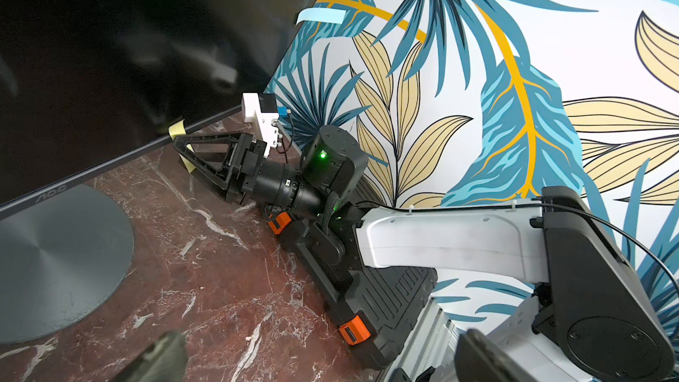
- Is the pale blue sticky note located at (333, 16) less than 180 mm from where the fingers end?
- nope
